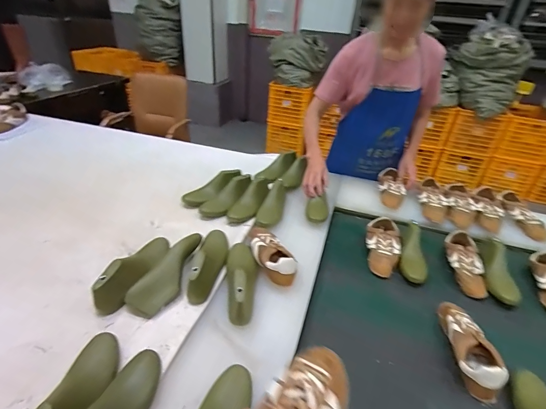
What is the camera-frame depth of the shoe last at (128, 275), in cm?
77.9
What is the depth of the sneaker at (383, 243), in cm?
100.3
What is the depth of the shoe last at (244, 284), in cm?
78.8
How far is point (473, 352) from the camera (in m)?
0.689
